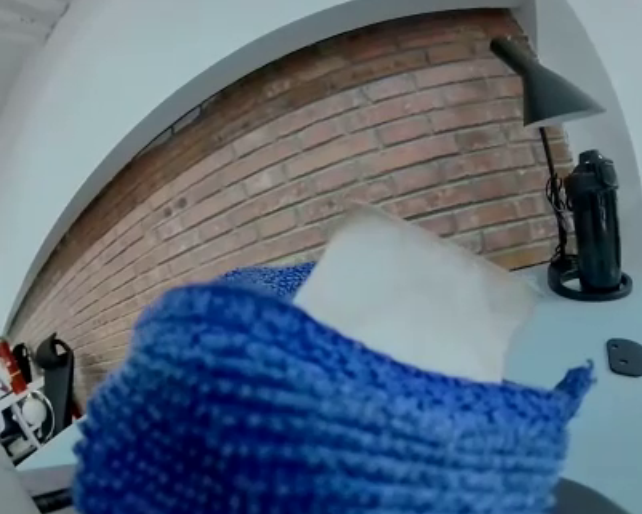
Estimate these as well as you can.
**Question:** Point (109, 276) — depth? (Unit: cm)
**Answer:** 85.3cm

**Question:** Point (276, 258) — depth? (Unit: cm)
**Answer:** 64.5cm

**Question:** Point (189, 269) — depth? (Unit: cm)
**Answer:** 72.8cm

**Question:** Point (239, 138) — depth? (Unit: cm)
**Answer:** 63.6cm

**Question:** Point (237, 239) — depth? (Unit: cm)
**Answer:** 66.9cm

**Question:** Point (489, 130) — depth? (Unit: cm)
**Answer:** 48.1cm

